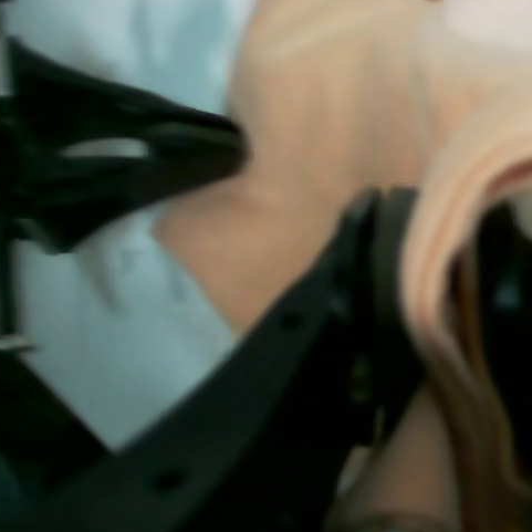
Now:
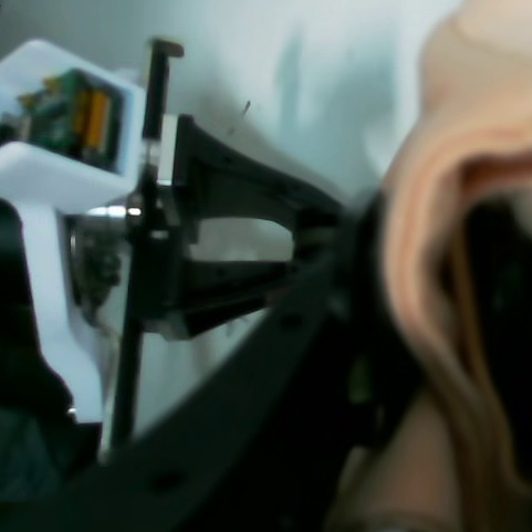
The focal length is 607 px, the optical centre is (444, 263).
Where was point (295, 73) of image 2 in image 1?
[140, 23]
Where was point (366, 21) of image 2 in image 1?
out of view
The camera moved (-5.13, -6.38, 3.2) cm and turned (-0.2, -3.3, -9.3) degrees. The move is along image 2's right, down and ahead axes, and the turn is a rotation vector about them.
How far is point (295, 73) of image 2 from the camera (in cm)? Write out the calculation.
In image 1: (140, 23)
Lens distortion: small
Without the rotation = (140, 23) rotated by (0.2, 3.3, 9.3) degrees = (223, -16)
Shift in y = -16 − 73 = -89 px
Pixels from centre = -16 − 263 = -279 px
Depth = (focal length × move down − pixels from centre × move ahead) ÷ shift = (607 × (-6.38) − (-279) × 3.2) ÷ (-89) = (-3872.66 − (-892.8)) ÷ (-89) = -2979.86 ÷ (-89) = 33.5 cm
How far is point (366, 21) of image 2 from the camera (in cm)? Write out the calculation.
In image 1: out of view, so can't triangulate
Estimated depth ≈ 31.2 cm
